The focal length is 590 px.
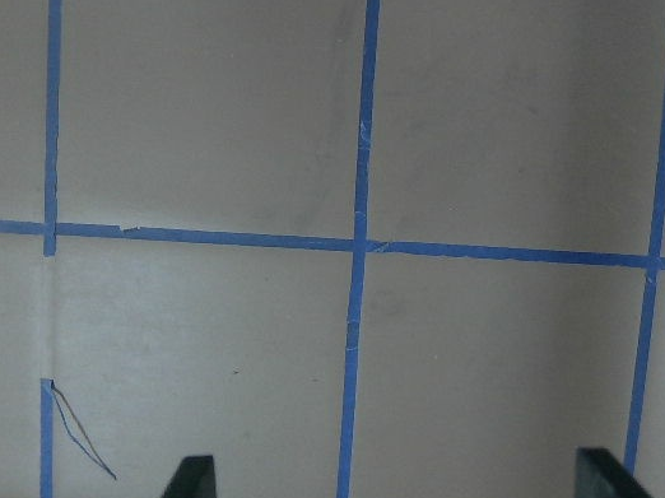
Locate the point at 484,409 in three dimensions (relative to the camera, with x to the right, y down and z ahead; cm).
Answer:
(12.6, 13.3, 48.7)

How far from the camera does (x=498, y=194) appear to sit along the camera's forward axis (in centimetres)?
47.0

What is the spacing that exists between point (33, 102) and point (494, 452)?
466 millimetres

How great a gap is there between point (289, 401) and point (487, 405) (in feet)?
0.536

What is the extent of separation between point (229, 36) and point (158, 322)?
0.234 meters

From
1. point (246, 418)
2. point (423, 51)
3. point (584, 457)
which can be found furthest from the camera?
point (246, 418)

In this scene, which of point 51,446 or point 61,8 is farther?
point 51,446

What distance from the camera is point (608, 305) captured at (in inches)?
18.78

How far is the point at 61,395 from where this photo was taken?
491 millimetres

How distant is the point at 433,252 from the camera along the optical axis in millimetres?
475

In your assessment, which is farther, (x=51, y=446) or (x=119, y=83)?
(x=51, y=446)

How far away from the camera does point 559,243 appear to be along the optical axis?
1.552 ft

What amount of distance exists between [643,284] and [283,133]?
12.43 inches

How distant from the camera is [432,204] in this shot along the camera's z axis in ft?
1.546

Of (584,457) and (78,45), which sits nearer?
(584,457)

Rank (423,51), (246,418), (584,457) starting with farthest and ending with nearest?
(246,418) > (423,51) > (584,457)

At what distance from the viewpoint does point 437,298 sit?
47.9cm

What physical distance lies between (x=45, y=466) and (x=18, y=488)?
1.22 inches

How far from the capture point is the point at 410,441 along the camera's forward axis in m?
0.491

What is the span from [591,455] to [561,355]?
0.370m

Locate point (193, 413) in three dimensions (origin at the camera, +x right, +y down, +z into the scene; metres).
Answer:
(-0.115, 0.135, 0.491)

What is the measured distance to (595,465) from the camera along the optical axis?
0.132 m

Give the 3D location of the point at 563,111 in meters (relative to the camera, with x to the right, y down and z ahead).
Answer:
(0.182, -0.108, 0.463)
